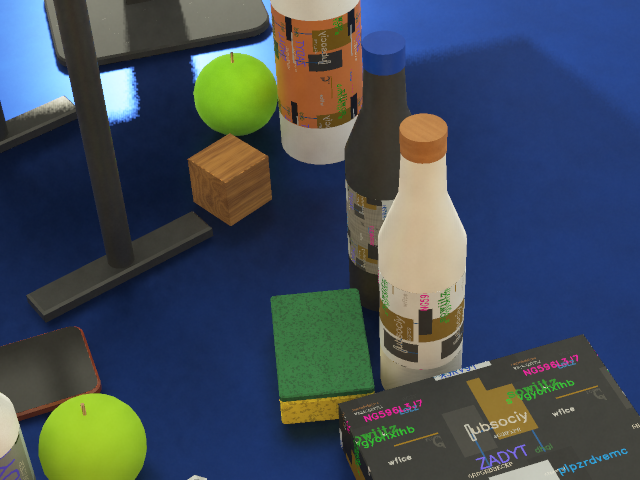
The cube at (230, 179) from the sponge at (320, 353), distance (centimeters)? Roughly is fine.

20

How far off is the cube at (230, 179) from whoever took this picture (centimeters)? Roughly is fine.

108

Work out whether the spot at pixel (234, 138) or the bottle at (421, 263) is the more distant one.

spot at pixel (234, 138)

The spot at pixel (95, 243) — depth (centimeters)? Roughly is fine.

110

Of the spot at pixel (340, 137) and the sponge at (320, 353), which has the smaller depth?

sponge at (320, 353)

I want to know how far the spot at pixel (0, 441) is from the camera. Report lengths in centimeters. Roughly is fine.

82

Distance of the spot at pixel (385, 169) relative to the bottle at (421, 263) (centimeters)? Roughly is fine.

10

